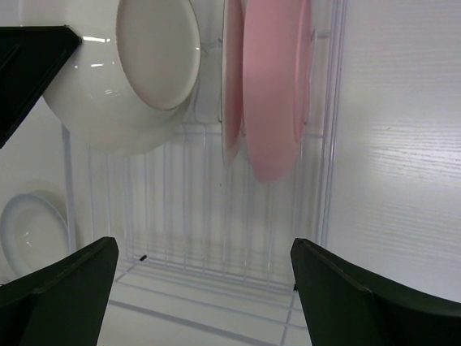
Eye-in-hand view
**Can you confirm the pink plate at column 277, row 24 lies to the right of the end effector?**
Yes.

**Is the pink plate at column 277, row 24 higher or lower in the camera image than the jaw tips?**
In the camera image, the pink plate at column 277, row 24 appears higher than the jaw tips.

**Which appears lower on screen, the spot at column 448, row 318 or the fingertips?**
In the camera image, the spot at column 448, row 318 appears lower than the fingertips.

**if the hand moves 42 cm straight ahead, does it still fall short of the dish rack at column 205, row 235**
No.

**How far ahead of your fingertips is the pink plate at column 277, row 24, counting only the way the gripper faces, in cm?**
Close to 12.1 cm.

